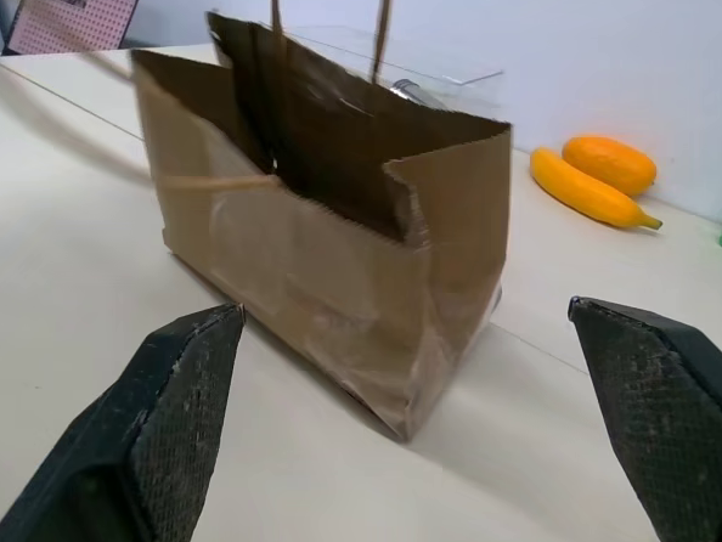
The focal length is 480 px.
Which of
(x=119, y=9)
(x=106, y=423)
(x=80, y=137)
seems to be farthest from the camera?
(x=119, y=9)

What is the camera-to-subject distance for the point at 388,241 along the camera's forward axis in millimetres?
191

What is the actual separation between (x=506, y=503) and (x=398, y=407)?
6.3 centimetres

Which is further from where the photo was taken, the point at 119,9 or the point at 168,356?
the point at 119,9

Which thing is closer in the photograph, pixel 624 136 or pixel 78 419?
pixel 78 419

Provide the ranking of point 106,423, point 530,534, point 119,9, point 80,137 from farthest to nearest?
point 119,9, point 80,137, point 530,534, point 106,423

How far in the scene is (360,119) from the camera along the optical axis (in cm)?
22.8

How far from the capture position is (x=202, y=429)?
0.077 m

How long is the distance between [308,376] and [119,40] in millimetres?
939

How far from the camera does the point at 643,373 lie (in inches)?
3.00

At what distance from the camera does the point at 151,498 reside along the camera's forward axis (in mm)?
60

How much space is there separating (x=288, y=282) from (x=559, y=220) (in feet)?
1.198

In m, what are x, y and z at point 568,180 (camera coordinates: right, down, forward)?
(0.233, -0.102, 0.537)

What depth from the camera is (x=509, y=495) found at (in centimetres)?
21.4

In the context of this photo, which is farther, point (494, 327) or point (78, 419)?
point (494, 327)

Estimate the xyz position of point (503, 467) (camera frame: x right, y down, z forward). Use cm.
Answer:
(6.8, 9.4, 22.7)

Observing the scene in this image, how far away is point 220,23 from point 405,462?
0.247 metres

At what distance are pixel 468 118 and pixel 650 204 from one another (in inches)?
19.93

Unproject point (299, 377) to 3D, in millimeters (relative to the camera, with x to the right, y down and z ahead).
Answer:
(-33, 57, 253)

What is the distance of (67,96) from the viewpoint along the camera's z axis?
1.762 feet

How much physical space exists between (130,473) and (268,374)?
0.199 meters

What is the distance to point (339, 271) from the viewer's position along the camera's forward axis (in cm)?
21.0

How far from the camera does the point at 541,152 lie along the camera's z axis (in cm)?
58.9
